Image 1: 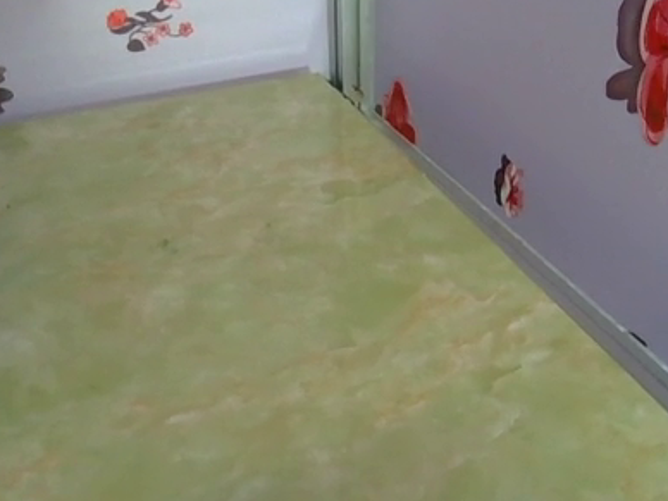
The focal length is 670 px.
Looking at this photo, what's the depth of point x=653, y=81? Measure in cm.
approximately 35.5 cm
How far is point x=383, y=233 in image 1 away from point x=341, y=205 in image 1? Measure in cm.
approximately 4.3 cm
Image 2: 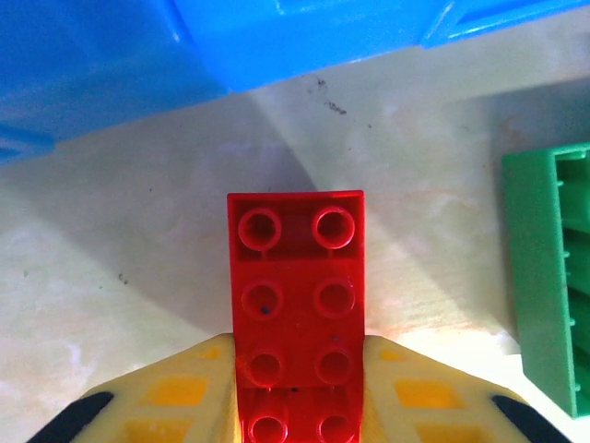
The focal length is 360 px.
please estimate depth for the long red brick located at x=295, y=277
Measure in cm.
approximately 8.3 cm
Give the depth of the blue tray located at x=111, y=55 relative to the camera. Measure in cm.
approximately 4.6 cm
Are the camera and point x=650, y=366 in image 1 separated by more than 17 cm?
yes
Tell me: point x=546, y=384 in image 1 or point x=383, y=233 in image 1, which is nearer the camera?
point x=546, y=384 in image 1
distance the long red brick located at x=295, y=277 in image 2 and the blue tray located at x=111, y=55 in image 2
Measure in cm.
approximately 5.5 cm
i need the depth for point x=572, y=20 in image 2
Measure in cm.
approximately 9.7 cm
